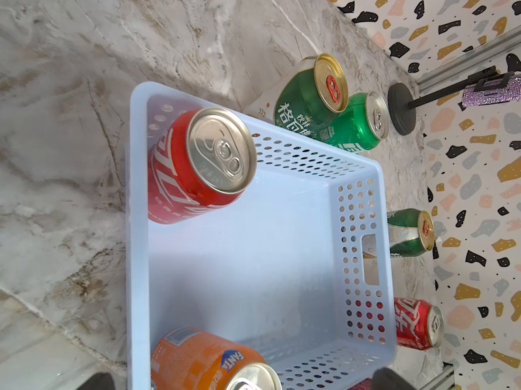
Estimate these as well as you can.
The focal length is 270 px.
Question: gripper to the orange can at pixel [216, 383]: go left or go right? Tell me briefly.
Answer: The orange can at pixel [216, 383] lies to the gripper's left.

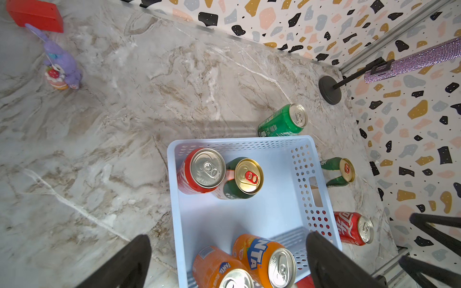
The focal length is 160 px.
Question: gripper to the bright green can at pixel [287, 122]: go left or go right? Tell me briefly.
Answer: The bright green can at pixel [287, 122] lies to the gripper's right.

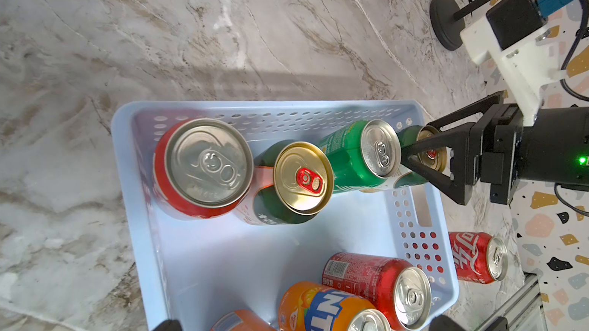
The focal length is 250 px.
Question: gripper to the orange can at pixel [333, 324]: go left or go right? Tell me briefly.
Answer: The orange can at pixel [333, 324] lies to the gripper's right.

